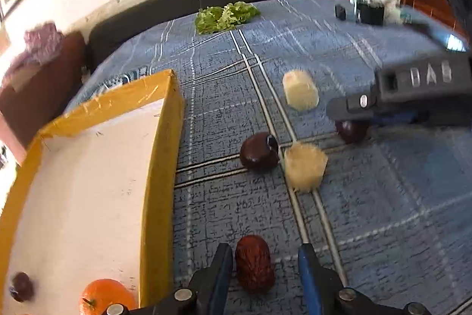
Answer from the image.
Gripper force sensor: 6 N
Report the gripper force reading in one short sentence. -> The gripper force reading is 6 N.
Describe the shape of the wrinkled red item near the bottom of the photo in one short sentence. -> It is an elongated oval.
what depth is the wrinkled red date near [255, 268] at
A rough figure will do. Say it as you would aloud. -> Four inches.
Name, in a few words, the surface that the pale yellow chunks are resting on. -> On the blue patterned cloth.
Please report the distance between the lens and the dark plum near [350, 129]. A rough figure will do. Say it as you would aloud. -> Six inches.
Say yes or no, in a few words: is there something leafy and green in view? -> Yes, there is.
